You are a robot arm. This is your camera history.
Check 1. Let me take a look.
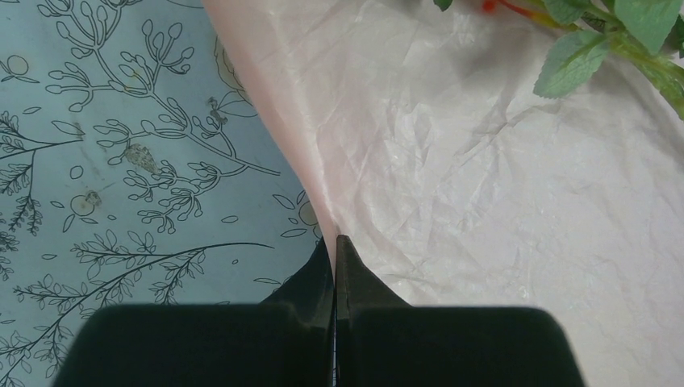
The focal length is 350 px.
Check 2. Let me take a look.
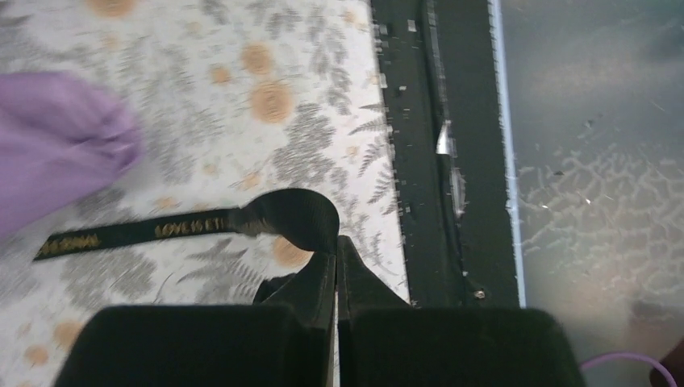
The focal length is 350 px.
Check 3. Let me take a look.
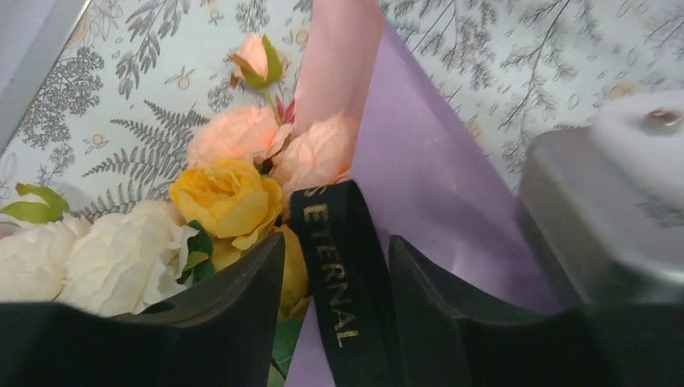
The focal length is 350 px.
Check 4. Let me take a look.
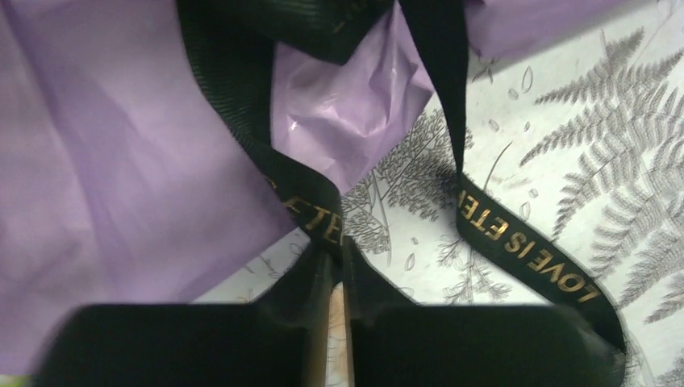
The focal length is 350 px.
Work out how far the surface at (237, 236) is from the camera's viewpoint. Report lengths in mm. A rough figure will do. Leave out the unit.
131

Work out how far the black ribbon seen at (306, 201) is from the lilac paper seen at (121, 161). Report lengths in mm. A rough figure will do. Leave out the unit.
63

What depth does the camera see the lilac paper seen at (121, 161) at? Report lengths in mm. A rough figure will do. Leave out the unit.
114

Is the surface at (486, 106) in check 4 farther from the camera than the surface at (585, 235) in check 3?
Yes

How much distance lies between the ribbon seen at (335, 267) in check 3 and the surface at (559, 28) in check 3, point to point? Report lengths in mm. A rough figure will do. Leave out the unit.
217

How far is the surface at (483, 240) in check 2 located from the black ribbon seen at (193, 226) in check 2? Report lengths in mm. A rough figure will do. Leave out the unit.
301

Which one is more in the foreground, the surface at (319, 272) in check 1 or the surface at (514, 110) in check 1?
surface at (319, 272) in check 1

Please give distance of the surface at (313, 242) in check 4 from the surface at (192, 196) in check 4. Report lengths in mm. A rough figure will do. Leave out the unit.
46

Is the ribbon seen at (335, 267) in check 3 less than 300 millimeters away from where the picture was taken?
Yes

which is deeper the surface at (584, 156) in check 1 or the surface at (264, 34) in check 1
surface at (584, 156) in check 1

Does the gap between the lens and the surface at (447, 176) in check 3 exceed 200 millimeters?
No

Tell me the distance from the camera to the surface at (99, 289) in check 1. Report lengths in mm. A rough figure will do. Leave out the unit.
150

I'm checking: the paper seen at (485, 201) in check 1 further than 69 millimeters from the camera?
Yes

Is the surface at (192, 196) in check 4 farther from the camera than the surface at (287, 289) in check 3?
No

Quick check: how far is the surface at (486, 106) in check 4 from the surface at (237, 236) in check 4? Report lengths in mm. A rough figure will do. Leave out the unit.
121

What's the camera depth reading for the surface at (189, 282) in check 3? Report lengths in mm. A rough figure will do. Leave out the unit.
156

